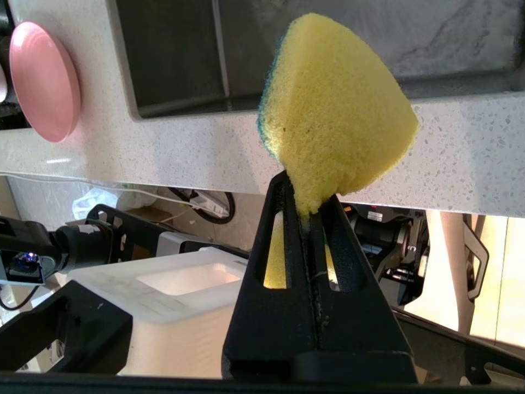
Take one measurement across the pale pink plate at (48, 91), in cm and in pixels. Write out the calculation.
True size: about 20.8 cm
Endpoints: (25, 22), (64, 138)
Size in the image = sqrt((64 - 25)^2 + (138 - 22)^2) = 122 px
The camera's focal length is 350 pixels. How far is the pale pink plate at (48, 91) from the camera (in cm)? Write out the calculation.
Depth = focal length * true size / size in the image = 350 * 20.8 / 122 = 59.7 cm
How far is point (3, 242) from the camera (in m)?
0.499
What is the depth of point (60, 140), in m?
0.619
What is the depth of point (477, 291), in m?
1.004
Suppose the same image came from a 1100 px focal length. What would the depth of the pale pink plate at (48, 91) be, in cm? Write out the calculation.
Depth = focal length * true size / size in the image = 1100 * 20.8 / 122 = 187.5 cm
